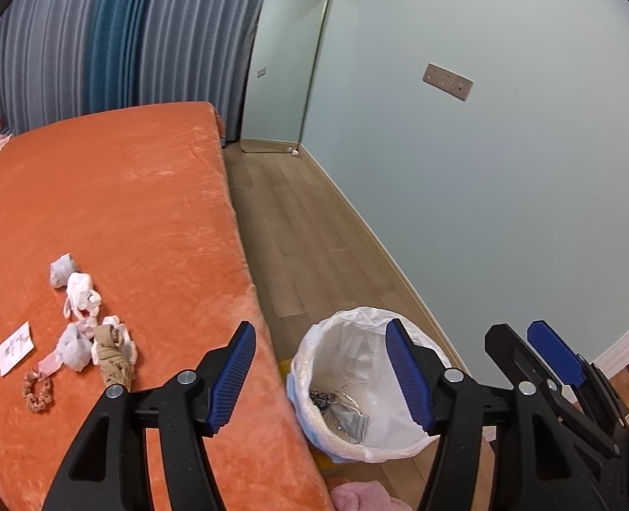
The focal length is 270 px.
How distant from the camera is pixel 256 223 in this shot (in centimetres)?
131.4

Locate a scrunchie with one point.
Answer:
[37, 389]

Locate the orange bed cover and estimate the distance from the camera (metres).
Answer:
(124,198), 0.528 metres

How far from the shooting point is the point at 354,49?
124.8 centimetres

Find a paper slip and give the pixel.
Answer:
[15, 349]

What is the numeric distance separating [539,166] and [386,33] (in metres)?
1.038

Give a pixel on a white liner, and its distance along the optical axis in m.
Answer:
(352, 353), 0.483 m

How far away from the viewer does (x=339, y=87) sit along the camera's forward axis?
1.454 m

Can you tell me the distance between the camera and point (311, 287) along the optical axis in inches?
44.01

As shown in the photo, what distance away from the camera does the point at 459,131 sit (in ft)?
2.692

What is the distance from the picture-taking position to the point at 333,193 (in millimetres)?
1649

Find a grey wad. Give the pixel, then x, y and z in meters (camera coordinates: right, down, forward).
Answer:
[352, 423], at (0.076, 0.346, 0.467)

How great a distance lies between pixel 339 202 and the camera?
1600 millimetres

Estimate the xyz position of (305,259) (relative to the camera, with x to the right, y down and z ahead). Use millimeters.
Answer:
(-42, 17, 1227)

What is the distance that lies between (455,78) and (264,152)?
1511 mm

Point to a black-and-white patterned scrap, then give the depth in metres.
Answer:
(320,400), 0.493 metres

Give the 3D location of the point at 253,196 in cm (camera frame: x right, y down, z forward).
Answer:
(-34.7, -34.0, 147.7)

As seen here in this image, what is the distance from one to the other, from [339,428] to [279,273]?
74.0 cm

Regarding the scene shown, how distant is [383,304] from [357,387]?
25.67 inches

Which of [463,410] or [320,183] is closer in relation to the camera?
[463,410]

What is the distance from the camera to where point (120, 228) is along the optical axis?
460 millimetres

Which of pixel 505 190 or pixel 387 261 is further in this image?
pixel 387 261
